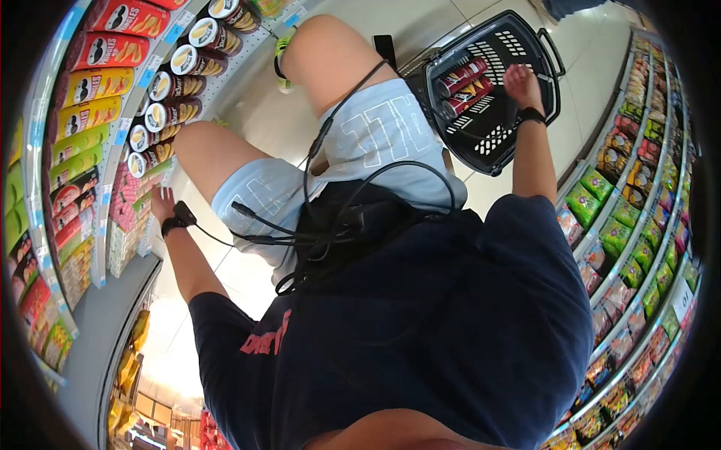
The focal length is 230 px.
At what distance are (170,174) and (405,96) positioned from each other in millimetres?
880

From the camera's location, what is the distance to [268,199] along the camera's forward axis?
36.0cm

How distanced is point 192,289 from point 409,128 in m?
0.459

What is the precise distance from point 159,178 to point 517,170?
1.073 metres

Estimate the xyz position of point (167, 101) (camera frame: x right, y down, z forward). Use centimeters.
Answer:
(-51.6, -31.1, 41.3)

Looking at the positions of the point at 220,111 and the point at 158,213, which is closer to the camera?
the point at 158,213

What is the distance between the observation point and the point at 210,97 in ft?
1.898

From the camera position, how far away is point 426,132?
330 millimetres

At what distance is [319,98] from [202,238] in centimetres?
121.0

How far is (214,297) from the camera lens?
0.331 m

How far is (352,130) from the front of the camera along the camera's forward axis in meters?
0.317

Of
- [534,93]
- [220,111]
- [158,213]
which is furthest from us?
[220,111]

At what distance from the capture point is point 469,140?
2.260ft

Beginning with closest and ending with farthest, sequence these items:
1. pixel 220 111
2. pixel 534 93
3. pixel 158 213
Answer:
pixel 534 93 < pixel 158 213 < pixel 220 111

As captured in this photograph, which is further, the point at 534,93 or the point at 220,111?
the point at 220,111

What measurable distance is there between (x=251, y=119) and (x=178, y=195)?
46.0cm

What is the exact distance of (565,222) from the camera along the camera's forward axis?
1.070 m

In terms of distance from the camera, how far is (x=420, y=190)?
340 mm

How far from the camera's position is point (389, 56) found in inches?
27.89

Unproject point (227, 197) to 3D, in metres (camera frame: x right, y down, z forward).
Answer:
(-0.217, -0.029, 0.345)

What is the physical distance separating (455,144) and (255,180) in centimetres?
65.9

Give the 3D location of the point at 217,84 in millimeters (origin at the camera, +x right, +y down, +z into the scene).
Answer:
(-456, -428, 567)
